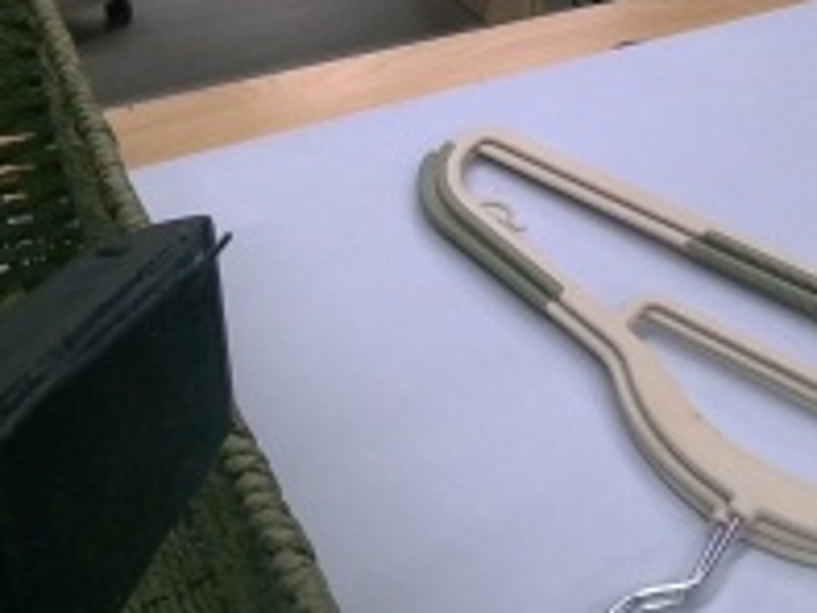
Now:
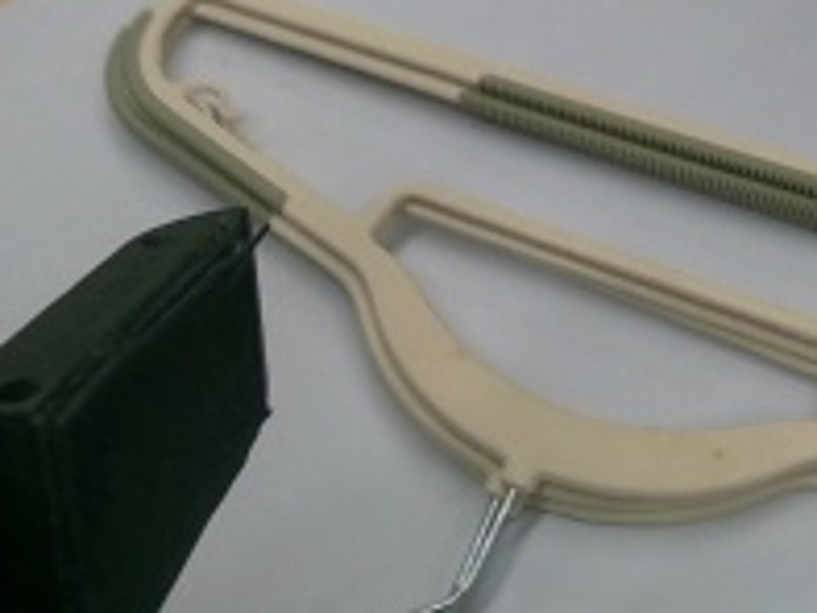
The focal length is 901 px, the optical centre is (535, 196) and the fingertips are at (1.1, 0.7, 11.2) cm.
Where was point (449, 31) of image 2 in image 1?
[674, 198]
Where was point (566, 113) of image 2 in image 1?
[769, 267]
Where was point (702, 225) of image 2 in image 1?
out of view
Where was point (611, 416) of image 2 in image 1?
[807, 485]
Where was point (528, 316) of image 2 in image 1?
[737, 409]
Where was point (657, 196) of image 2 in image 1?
out of view
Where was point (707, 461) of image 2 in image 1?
out of view
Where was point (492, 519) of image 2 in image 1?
[719, 537]
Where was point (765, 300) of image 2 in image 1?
out of view
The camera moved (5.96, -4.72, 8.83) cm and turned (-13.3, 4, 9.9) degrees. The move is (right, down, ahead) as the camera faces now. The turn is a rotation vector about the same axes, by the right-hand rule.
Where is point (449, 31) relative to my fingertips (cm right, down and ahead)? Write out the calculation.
Same point in image 1: (674, 198)
Lens distortion: small
Without the rotation = (674, 198) rotated by (13.3, -4, -9.9) degrees = (593, -32)
Parallax in x = 593 - 449 = 144 px
Pixels from centre = 593 - 535 = 58 px
Depth = (focal length * move right - pixels from centre * move ahead) / parallax = (901 * 5.96 - 58 * 8.83) / 144 = (5369.96 - 512.14) / 144 = 4857.82 / 144 = 33.7 cm
Right of the camera = (x - centre x) * depth / focal length = (449 - 535) * 33.7 / 901 = -3.2 cm
Down from the camera = (y - centre y) * depth / focal length = (31 - 196) * 33.7 / 901 = -6.2 cm
From the fingertips = (right, down, depth) - fingertips = (-3.2, -6.2, 33.7) - (1.1, 0.7, 11.2) = (-4.3, -6.9, 22.5) cm
Between the fingers? no
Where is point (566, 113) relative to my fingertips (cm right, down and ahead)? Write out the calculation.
Same point in image 1: (769, 267)
Lens distortion: small
Without the rotation = (769, 267) rotated by (13.3, -4, -9.9) degrees = (696, 22)
Parallax in x = 696 - 566 = 130 px
Pixels from centre = 696 - 535 = 161 px
Depth = (focal length * move right - pixels from centre * move ahead) / parallax = (901 * 5.96 - 161 * 8.83) / 130 = (5369.96 - 1421.63) / 130 = 3948.33 / 130 = 30.4 cm
Right of the camera = (x - centre x) * depth / focal length = (566 - 535) * 30.4 / 901 = 1.0 cm
Down from the camera = (y - centre y) * depth / focal length = (113 - 196) * 30.4 / 901 = -2.8 cm
From the fingertips = (right, down, depth) - fingertips = (1.0, -2.8, 30.4) - (1.1, 0.7, 11.2) = (-0.1, -3.5, 19.2) cm
Between the fingers? no
